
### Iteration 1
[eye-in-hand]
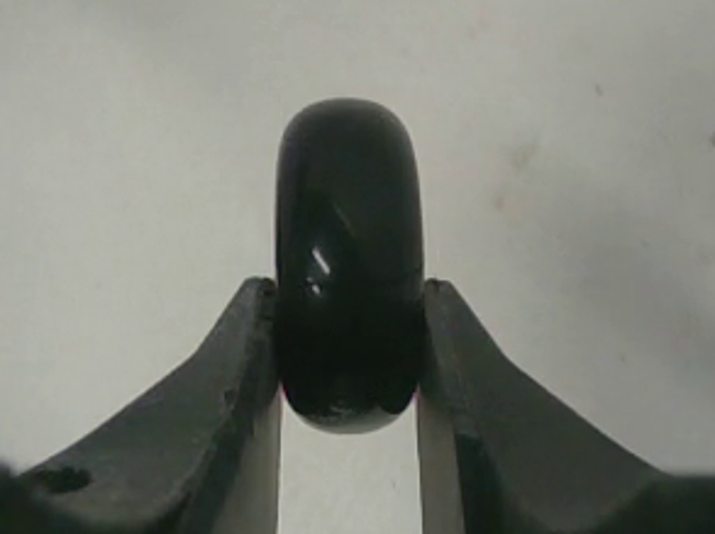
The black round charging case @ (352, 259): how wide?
1.9 cm

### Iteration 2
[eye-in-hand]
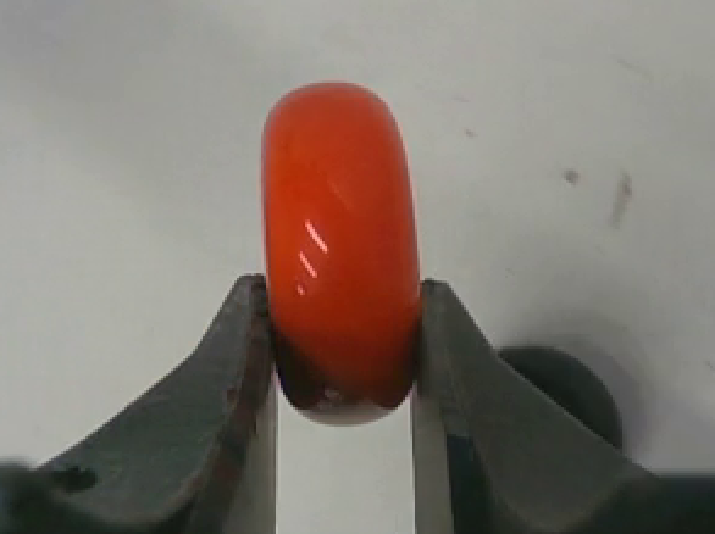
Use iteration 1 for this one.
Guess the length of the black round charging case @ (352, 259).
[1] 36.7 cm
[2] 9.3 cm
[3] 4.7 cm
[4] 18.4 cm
3
